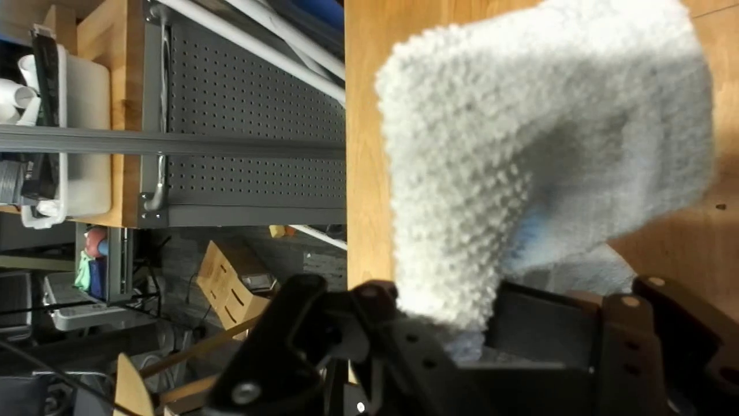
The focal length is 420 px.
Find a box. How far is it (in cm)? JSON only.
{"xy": [232, 273], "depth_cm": 214.6}
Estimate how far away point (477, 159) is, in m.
0.113
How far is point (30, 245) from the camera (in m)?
2.623
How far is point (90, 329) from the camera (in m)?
2.951
